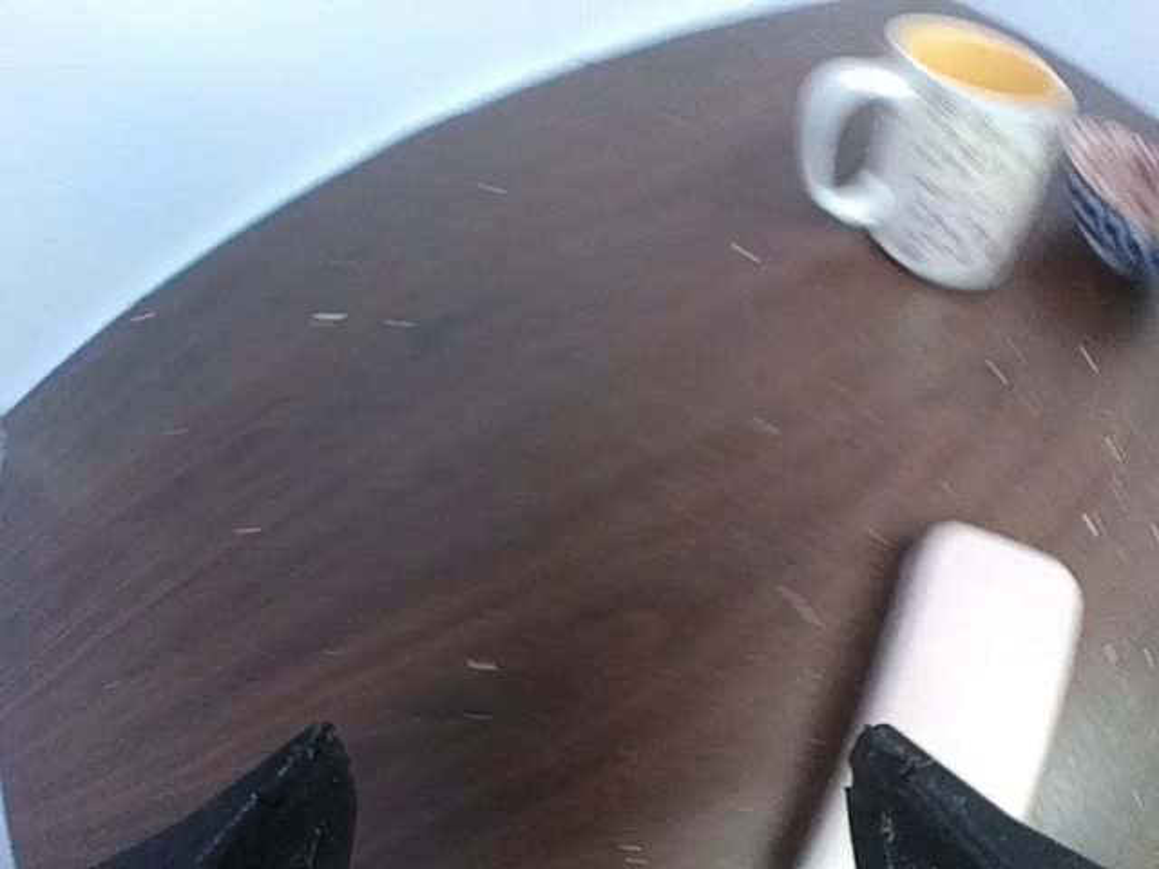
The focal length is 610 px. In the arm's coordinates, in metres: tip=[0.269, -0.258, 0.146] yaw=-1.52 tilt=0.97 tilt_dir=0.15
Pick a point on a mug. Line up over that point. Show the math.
Mug: at (948, 194)
Spot straight below the gripper: (650, 777)
Gap right in the picture ≈ 0.159 m
Gap up in the picture ≈ 0.230 m
Picture right, in the arm's axes = (cos(yaw), sin(yaw)) = (cos(-1.52), sin(-1.52)) = (0.051, -0.999)
Picture up, in the arm's axes = (-sin(yaw), cos(yaw)) = (0.999, 0.051)
Move = gap right × picture right + gap up × picture up = 0.159 × (0.051, -0.999) + 0.230 × (0.999, 0.051) = (0.238, -0.147) m
Target = tip + move = (0.269, -0.258) + (0.238, -0.147) = (0.507, -0.405) m
Distance to move = √(0.238² + (-0.147)²) = 0.280 m
Lined up already (within 0.02 m)? 0.280 ≥ 0.02, so no
